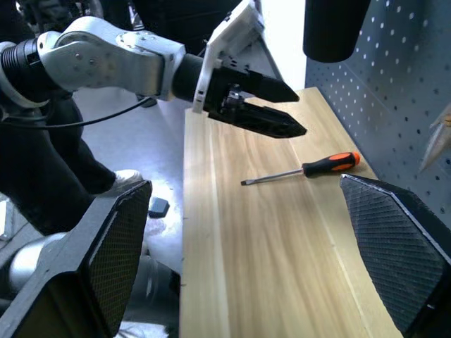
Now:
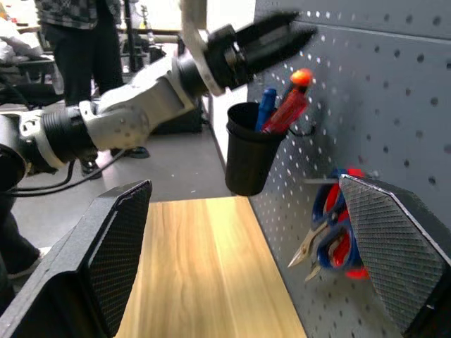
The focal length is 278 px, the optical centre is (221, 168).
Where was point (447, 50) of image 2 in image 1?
out of view
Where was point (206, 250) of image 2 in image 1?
[279, 143]
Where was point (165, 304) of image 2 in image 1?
[243, 194]
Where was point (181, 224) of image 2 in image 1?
hidden
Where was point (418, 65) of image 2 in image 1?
out of view
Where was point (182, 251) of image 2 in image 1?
[253, 146]
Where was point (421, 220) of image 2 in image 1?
on the gripper
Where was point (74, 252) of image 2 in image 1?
on the gripper
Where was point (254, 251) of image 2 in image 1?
[333, 141]
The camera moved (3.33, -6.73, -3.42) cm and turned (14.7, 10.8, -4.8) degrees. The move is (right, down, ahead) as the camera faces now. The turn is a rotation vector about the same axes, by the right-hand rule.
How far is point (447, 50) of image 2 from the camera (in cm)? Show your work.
Match in image 1: out of view, so can't triangulate
Depth by eye ≈ 17.5 cm
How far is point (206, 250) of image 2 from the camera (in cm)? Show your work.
Match in image 1: (279, 143)
Lens distortion: small
Corrected for the turn = (279, 143) rotated by (-14.7, -10.8, 4.8) degrees = (225, 217)
Shift in y = 217 − 250 = -33 px
Pixels from centre = 217 − 168 = 49 px
Depth = (focal length × move down − pixels from centre × move ahead) / shift = (278 × (-6.73) − 49 × (-3.42)) / (-33) = (-1870.94 − (-167.58)) / (-33) = -1703.36 / (-33) = 51.6 cm
